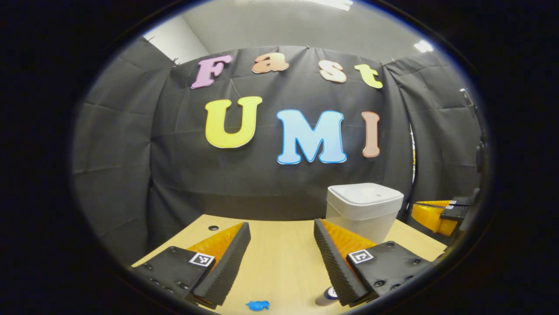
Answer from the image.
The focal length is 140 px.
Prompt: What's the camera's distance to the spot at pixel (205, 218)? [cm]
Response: About 47.1 centimetres from the camera.

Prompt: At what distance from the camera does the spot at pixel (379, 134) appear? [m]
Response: That's 0.465 metres.

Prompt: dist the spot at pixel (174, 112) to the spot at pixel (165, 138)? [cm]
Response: That's roughly 14.2 centimetres.

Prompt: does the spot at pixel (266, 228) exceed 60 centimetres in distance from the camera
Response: nope

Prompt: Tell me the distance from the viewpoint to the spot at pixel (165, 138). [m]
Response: Looks like 0.488 metres.

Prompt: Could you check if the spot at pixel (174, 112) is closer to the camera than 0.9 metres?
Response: yep

